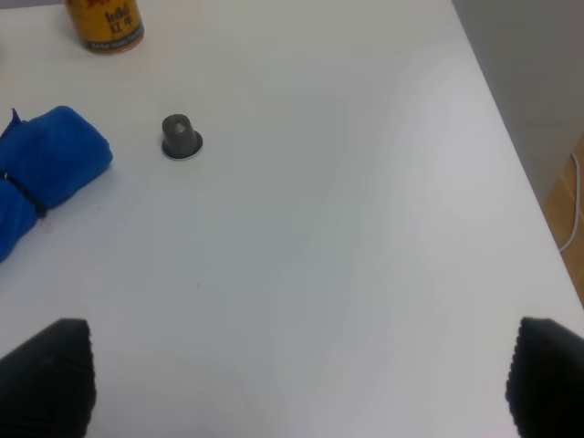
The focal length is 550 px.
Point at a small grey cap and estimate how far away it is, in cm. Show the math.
Position in the image: (180, 138)
Opposite edges: (182, 114), (182, 160)
Size in pixels = 160 - 114 = 46 px
Real size ≈ 3.8 cm
Distance = focal length × real size / size in pixels = 550 × 3.8 / 46 = 45.4 cm
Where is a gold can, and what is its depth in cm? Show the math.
Position in the image: (105, 24)
Opposite edges: (75, 26), (143, 26)
Size in pixels = 143 - 75 = 68 px
Real size ≈ 6.4 cm
Distance = focal length × real size / size in pixels = 550 × 6.4 / 68 = 51.8 cm
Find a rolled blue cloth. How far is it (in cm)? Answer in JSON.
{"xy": [41, 174], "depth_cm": 41.7}
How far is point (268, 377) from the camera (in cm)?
34.8
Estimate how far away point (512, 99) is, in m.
0.910
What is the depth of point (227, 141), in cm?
47.6
